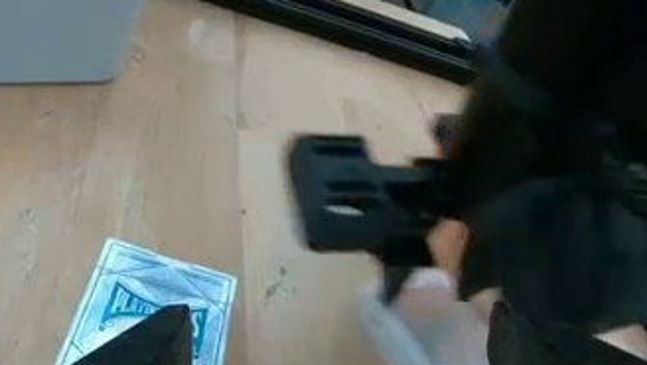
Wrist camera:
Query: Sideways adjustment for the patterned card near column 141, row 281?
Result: 0.073 meters left.
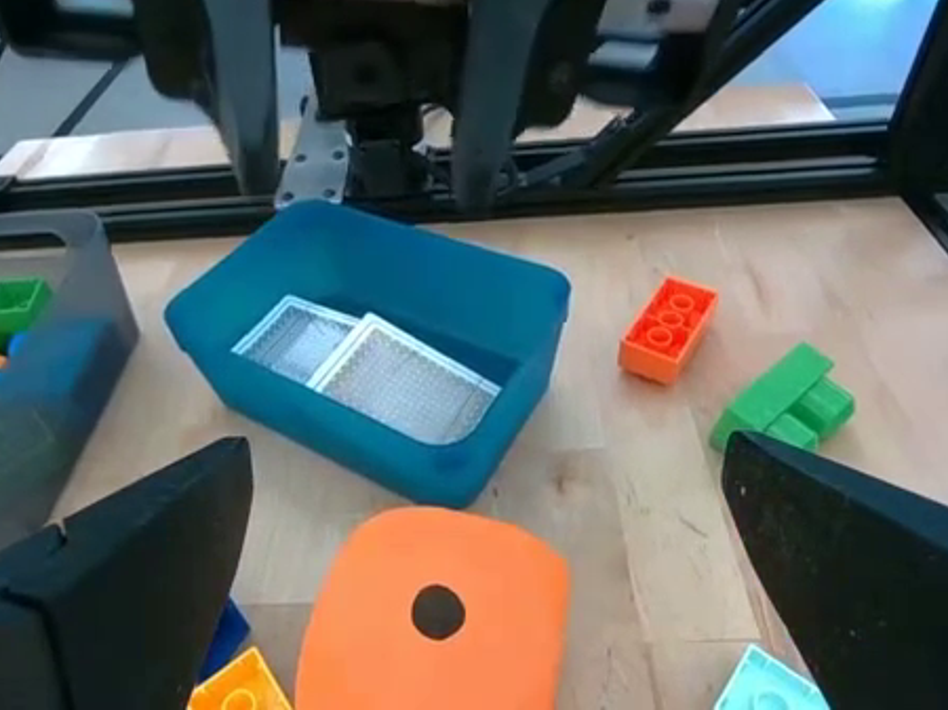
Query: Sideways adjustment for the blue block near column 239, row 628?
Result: 0.088 meters left.
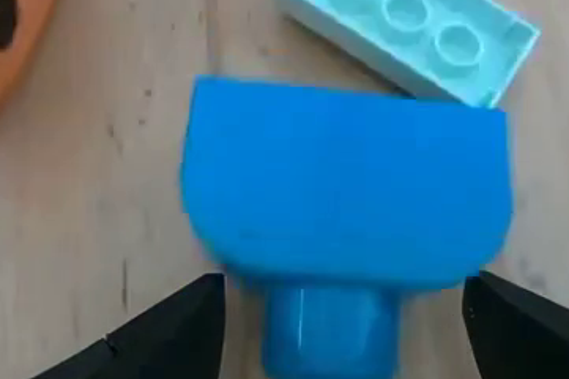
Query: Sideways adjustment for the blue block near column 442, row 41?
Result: 0.027 meters right.
